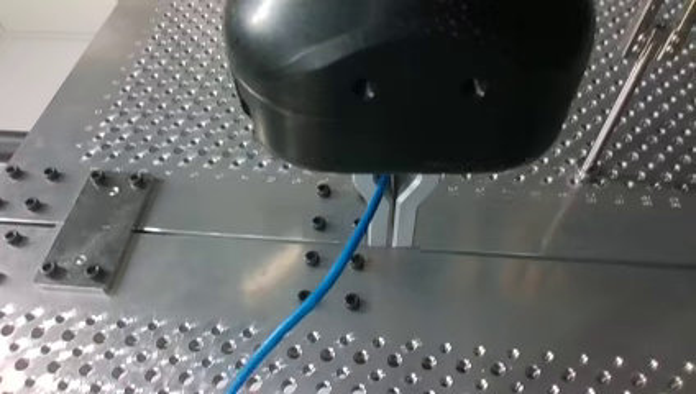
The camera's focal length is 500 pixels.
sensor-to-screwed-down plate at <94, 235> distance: 13.7 in
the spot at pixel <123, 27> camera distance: 20.0 in
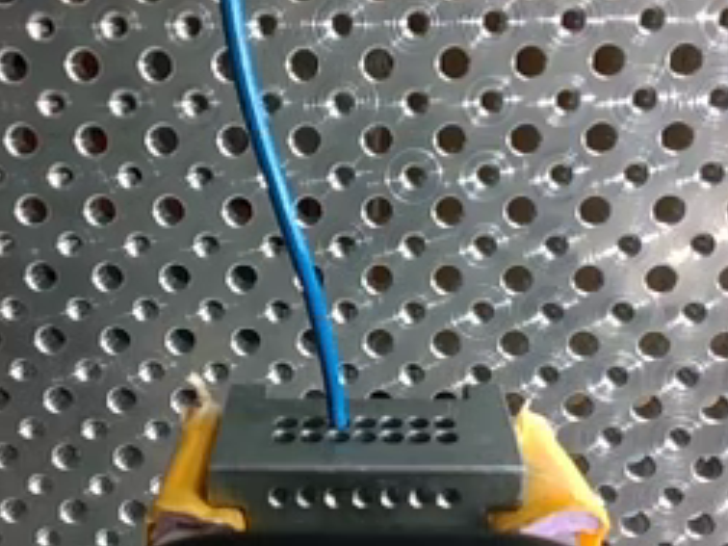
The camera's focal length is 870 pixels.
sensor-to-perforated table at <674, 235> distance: 9.7 in
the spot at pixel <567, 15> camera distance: 9.2 in
